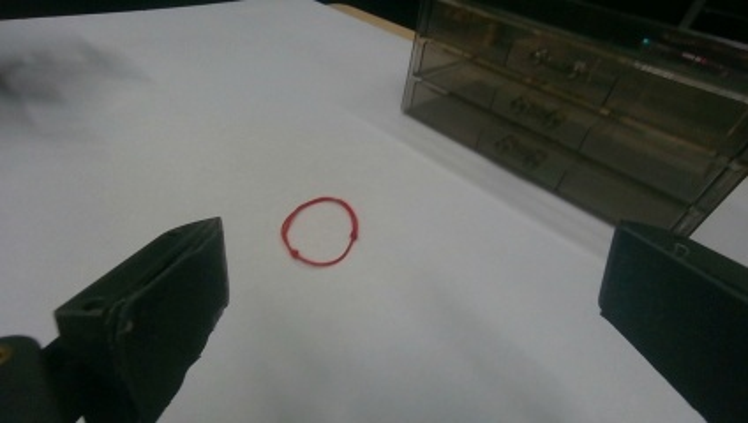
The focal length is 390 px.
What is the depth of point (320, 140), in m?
0.307
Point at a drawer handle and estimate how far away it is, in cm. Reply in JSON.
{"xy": [575, 67], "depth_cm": 23.9}
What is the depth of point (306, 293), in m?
0.196
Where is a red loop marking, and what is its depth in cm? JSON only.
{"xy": [339, 201], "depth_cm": 25.3}
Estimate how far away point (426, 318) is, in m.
0.193
